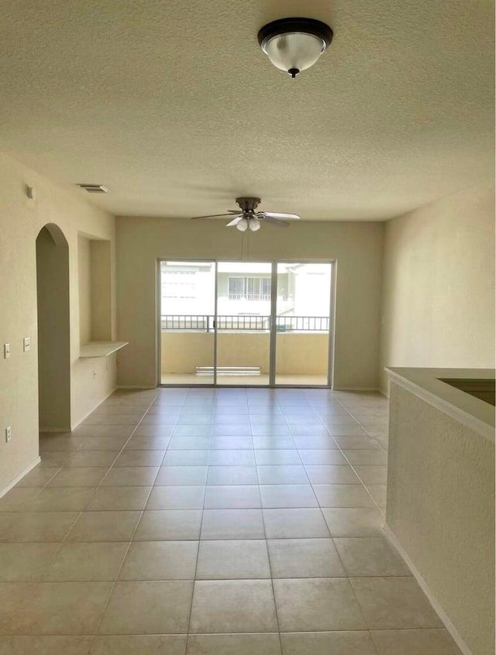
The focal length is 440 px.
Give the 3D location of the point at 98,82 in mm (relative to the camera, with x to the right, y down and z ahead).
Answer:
(-716, -1177, 2115)

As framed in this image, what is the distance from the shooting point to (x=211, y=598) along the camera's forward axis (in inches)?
90.0

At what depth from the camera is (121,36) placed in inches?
68.7

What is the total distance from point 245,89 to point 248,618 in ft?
8.55

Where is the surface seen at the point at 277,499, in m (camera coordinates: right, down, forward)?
(0.22, 1.31, 3.34)

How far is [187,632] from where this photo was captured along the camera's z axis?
6.77ft

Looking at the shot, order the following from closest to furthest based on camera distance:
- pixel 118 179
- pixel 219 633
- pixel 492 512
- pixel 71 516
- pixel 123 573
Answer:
1. pixel 492 512
2. pixel 219 633
3. pixel 123 573
4. pixel 71 516
5. pixel 118 179

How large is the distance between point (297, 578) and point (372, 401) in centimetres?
416

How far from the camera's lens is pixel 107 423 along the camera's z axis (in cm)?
516

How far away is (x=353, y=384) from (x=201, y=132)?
16.8ft

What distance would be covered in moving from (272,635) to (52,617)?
42.4 inches

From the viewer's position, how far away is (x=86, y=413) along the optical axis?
5.38 m

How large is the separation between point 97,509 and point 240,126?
2799mm

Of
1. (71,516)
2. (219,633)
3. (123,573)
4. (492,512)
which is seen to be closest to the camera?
(492,512)

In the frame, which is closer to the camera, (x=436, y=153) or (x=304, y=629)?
(x=304, y=629)

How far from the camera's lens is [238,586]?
7.80 feet

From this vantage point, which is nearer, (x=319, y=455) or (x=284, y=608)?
(x=284, y=608)

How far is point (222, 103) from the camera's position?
2359mm

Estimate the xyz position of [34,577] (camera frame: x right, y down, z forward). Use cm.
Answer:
(-119, 139, 245)

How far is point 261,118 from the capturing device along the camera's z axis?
259 centimetres

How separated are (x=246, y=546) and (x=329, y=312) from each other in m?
4.88

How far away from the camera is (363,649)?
1.98 metres
